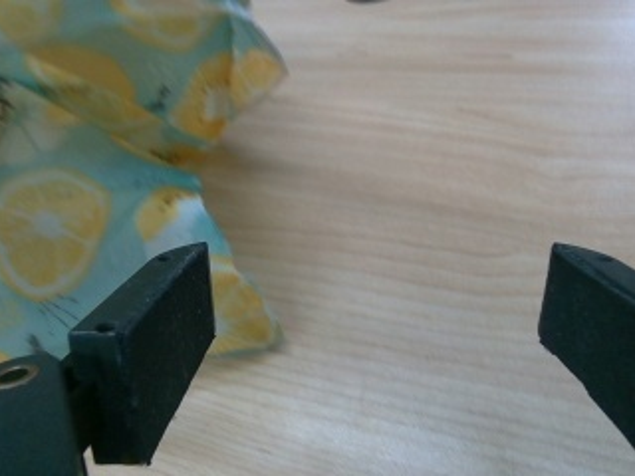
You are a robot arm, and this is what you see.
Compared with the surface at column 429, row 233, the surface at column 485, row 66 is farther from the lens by 0.07 metres.
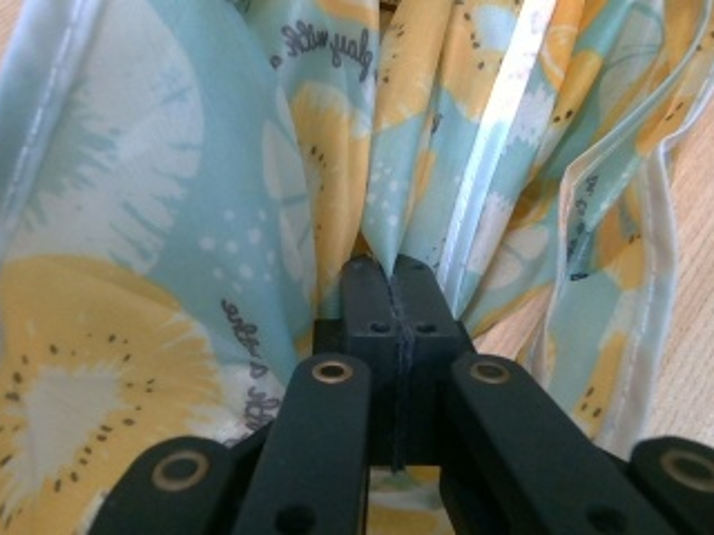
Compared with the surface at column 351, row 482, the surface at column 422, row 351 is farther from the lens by 0.03 metres.
